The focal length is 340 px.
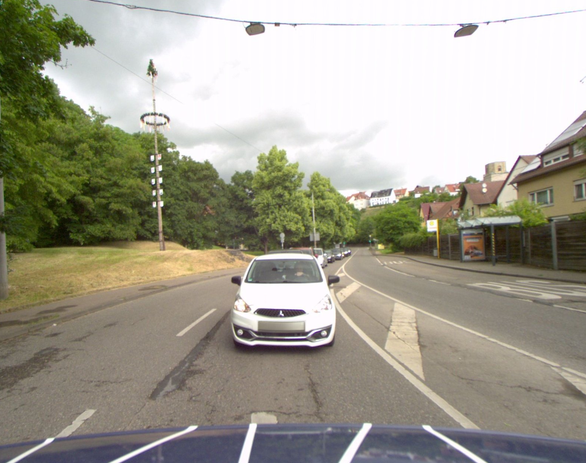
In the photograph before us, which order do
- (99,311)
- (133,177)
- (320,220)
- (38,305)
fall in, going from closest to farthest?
(99,311) → (38,305) → (133,177) → (320,220)

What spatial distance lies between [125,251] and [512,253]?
102 ft

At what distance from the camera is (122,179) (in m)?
36.4

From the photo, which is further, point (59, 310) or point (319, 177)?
point (319, 177)

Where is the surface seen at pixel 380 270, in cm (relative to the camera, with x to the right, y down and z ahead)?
(571, 269, 2367)

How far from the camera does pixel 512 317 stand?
26.7 feet

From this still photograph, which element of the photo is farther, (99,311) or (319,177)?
(319,177)

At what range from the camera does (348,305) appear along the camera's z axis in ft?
32.3

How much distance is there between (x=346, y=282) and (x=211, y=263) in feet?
43.0

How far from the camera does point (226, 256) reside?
2861 cm

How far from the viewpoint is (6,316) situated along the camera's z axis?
26.1 feet

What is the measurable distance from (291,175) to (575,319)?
133 ft

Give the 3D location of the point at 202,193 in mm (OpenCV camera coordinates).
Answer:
(-16175, -6531, 58167)

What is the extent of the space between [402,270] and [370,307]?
14.6 metres

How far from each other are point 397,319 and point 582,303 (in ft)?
17.1

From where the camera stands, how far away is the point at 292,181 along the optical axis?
153ft

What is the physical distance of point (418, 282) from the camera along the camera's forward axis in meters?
15.8

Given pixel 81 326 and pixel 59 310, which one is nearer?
pixel 81 326

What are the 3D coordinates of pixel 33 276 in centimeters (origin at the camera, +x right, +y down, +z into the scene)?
(-1226, 207, 1445)

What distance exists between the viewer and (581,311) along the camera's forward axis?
872 centimetres

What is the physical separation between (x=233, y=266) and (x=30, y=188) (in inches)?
590

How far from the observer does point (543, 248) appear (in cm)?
1718

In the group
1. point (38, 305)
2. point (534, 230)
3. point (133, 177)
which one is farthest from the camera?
point (133, 177)
